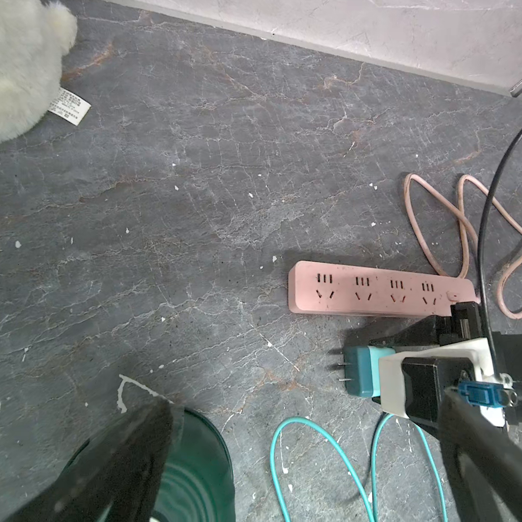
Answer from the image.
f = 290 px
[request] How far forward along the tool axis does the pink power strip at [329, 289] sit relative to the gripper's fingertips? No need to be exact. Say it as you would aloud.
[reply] Seventeen centimetres.
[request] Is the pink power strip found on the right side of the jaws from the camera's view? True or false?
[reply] True.
